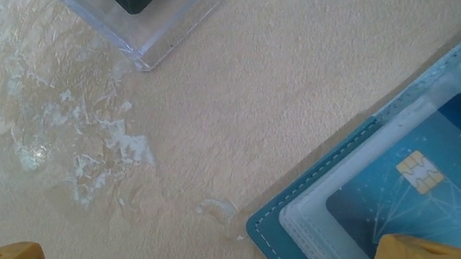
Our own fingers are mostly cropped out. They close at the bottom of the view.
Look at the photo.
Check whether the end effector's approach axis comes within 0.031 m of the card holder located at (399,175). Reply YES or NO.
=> NO
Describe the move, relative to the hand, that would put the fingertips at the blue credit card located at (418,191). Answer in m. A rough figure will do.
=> Right 0.06 m, up 0.01 m, forward 0.01 m
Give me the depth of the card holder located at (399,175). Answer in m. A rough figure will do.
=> 0.10 m
